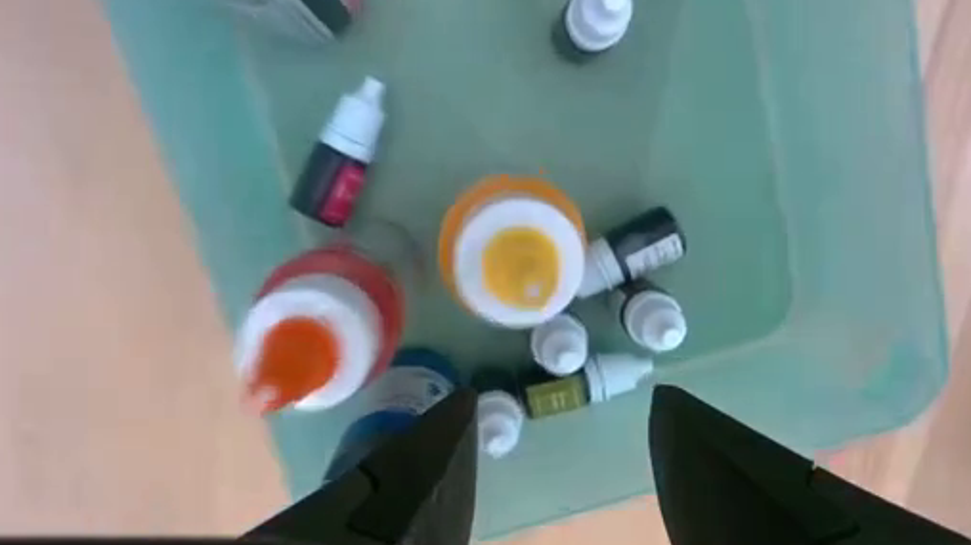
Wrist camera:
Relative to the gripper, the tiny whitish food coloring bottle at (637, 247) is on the right.
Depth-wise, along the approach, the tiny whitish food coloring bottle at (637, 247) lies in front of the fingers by 0.10 m.
